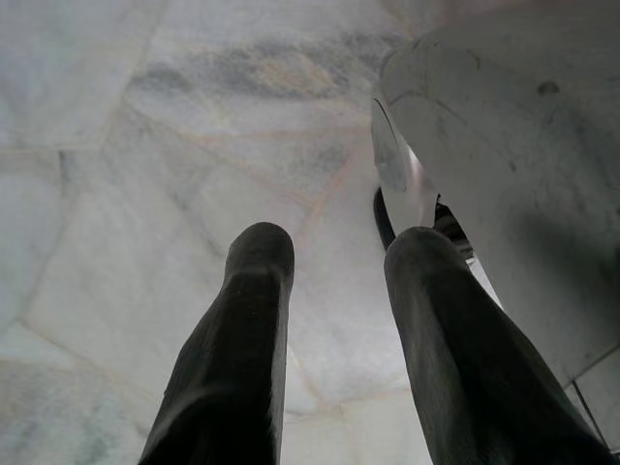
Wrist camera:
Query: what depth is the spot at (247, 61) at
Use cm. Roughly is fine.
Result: Approximately 52 cm
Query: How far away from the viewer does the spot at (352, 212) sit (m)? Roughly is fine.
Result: Approximately 0.53 m
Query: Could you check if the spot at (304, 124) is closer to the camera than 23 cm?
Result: No
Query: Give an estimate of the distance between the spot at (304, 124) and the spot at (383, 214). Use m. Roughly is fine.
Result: Approximately 0.16 m
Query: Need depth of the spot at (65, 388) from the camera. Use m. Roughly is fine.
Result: Approximately 0.61 m
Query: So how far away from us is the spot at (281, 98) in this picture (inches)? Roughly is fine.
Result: Approximately 20 in
